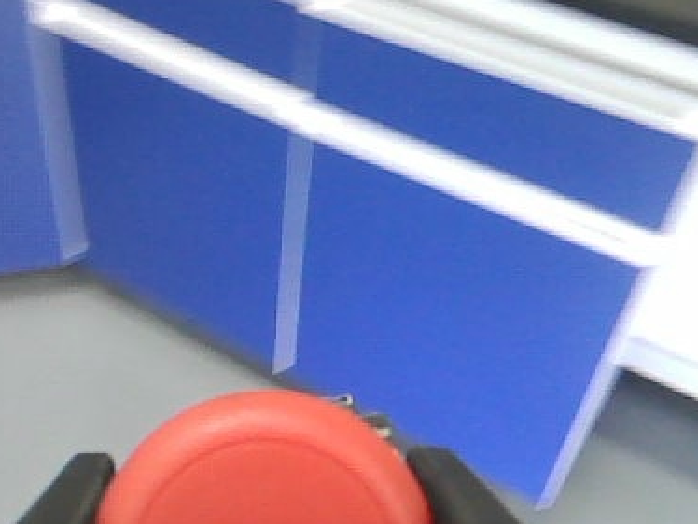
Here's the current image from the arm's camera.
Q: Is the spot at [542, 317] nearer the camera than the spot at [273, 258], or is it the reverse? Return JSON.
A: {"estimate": "spot at [542, 317]"}
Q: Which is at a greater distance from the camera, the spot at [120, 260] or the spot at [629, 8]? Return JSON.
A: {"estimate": "spot at [120, 260]"}
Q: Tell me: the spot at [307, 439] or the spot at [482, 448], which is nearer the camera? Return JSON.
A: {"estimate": "spot at [307, 439]"}
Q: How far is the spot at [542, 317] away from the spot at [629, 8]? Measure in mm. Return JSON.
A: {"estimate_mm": 367}
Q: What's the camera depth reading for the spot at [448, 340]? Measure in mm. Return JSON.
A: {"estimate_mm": 1102}
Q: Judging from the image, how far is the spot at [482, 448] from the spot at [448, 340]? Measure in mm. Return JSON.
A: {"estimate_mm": 176}
